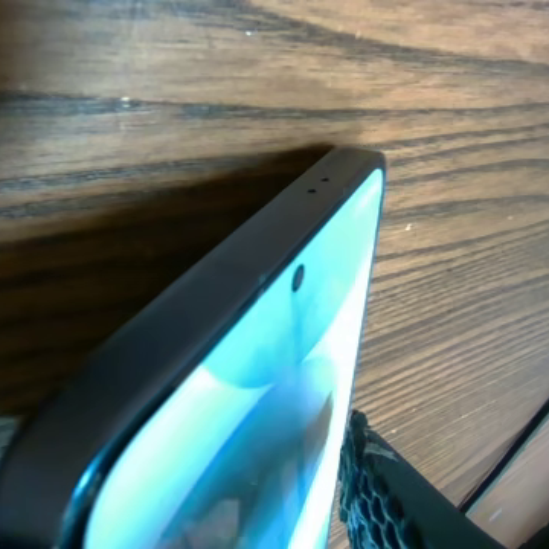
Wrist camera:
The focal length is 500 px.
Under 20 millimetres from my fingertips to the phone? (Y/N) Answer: N
